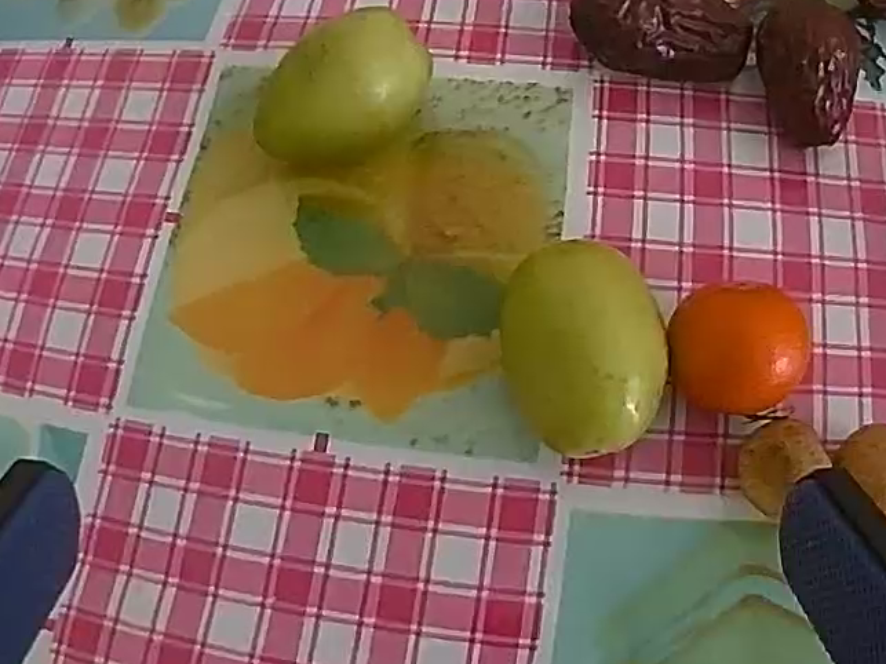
(1) Asked which side of the small brown round fruit at pixel [878, 458] the green fruit at pixel [580, 321] is on, which answer would be a lie, right or left?
1. right
2. left
Solution: 1
(2) If you removed whichever of the green fruit at pixel [580, 321] or the small brown round fruit at pixel [878, 458] is further right in the image, which would remain?
1. the small brown round fruit
2. the green fruit
Solution: 2
